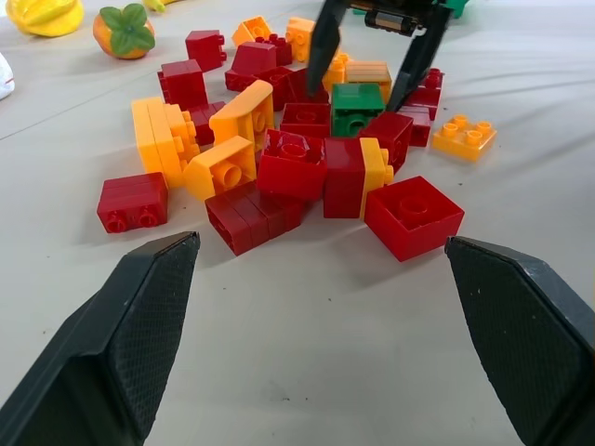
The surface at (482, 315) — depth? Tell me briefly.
Around 8.5 cm.
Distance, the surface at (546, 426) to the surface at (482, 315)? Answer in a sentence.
I'd say 2.6 cm.
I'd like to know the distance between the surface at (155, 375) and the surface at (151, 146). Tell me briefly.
About 14.6 cm, straight-line.
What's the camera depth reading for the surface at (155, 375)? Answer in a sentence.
I'd say 7.2 cm.
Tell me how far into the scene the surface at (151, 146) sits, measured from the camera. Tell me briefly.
Somewhere near 19.0 cm.
